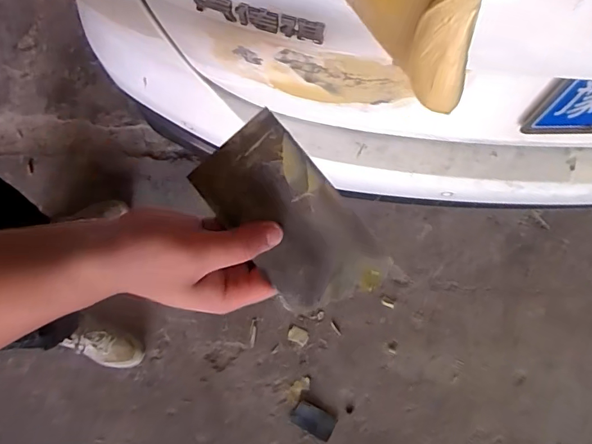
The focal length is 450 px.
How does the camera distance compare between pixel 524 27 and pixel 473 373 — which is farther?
pixel 473 373

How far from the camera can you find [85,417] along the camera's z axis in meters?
1.29

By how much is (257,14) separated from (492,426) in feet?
4.53

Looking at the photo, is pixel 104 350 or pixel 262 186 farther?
pixel 104 350

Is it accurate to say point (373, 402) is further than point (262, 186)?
Yes

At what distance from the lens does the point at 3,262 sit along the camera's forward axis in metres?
0.33

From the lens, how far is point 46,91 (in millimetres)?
1389

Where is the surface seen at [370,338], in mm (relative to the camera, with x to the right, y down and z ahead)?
(218, 340, 1314)

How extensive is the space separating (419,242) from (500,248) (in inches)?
9.33

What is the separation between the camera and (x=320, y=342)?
1.31m

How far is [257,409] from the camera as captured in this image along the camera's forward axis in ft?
4.22

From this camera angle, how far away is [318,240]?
0.990 feet

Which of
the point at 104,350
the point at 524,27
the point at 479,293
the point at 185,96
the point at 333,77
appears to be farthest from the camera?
the point at 479,293

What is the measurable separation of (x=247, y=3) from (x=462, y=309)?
1.16 meters

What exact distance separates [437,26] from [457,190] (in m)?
0.57

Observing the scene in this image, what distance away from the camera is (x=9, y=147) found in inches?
53.71

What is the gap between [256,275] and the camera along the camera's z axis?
303 millimetres

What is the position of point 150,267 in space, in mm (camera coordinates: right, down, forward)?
(-90, 28, 275)

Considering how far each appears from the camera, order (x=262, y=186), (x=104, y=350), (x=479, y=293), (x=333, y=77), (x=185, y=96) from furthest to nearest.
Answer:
(x=479, y=293) > (x=104, y=350) > (x=185, y=96) > (x=333, y=77) > (x=262, y=186)

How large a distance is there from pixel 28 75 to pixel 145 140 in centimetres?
43.0

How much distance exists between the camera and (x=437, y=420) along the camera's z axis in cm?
135.6

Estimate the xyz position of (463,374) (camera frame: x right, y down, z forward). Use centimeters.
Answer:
(49.2, 44.8, 132.4)

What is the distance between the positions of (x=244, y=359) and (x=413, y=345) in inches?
19.02
